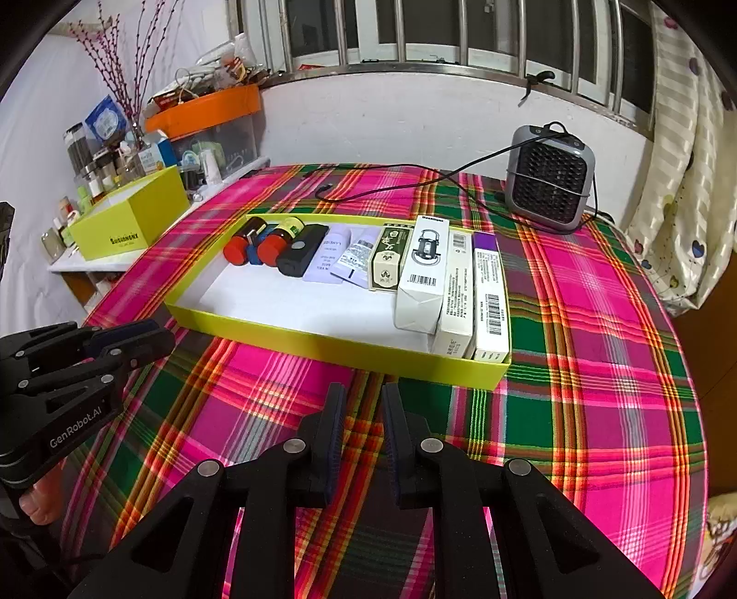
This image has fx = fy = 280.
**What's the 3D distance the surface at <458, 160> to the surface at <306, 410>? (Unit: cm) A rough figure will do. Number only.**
66

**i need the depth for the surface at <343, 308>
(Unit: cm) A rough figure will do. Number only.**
23

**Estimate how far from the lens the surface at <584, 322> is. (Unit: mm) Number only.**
210

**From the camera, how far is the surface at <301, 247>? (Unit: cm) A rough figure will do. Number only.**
26

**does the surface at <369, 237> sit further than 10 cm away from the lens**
yes

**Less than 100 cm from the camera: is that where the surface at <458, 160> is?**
yes

